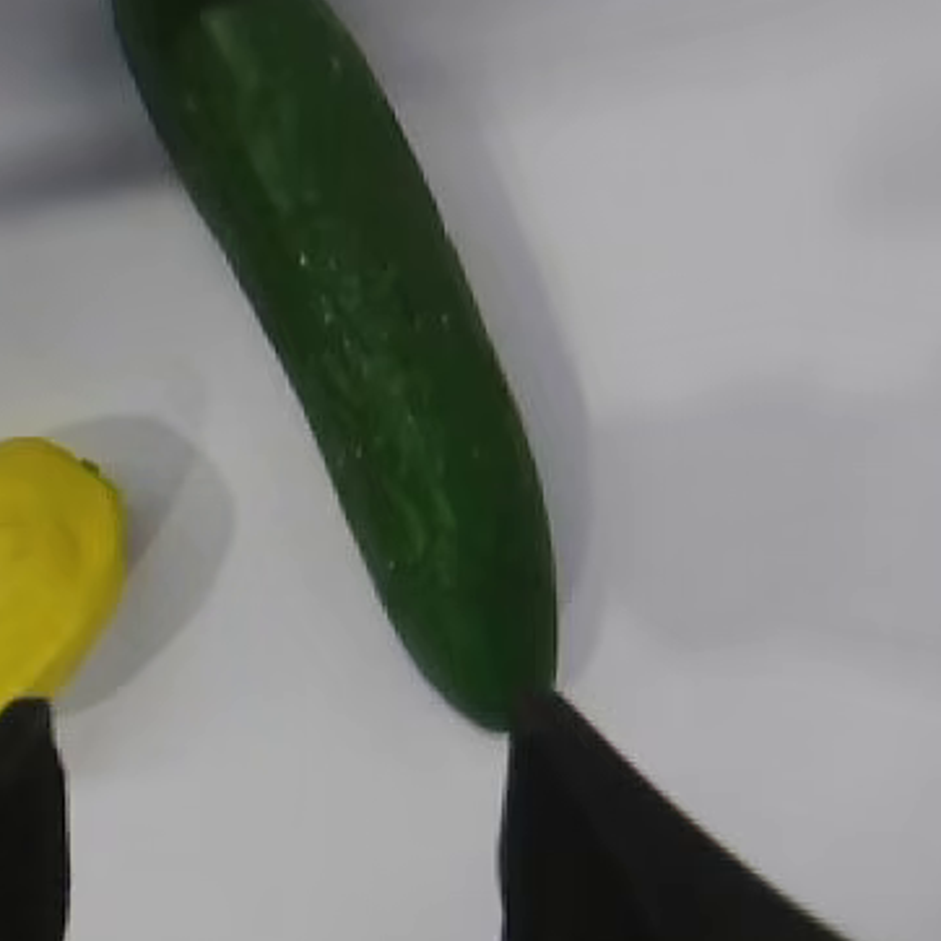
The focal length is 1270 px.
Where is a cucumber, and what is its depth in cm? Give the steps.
Location: (279, 133)
Edges: (279, 352), (460, 265)
Apparent span = √((460 - 279)² + (352 - 265)²) = 201 px
True span ≈ 3.8 cm
Depth = focal length × true span / apparent span = 1270 × 3.8 / 201 = 24.0 cm
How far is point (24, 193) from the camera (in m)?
0.27
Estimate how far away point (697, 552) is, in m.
0.30
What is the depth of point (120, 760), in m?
0.28
